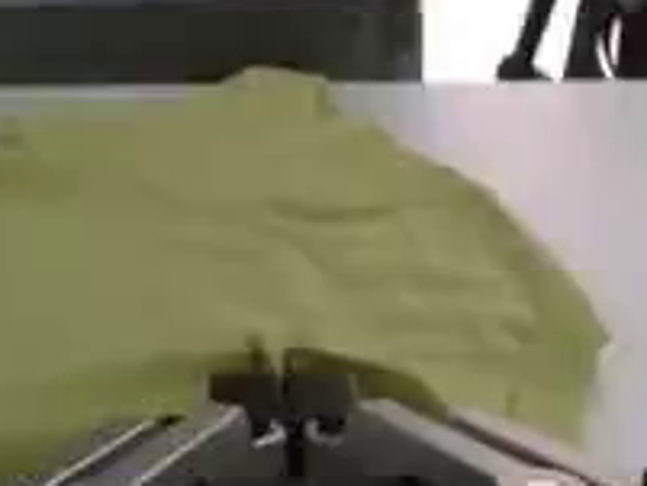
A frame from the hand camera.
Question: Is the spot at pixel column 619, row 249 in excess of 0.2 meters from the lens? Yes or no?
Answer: Yes.

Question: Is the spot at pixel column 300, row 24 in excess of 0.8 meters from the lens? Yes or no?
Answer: Yes.

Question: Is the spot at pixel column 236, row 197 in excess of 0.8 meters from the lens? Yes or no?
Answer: No.

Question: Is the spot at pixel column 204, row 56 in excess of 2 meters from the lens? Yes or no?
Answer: No.

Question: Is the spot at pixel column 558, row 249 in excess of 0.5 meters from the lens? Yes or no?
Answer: No.

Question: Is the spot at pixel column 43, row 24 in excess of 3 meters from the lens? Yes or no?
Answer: No.

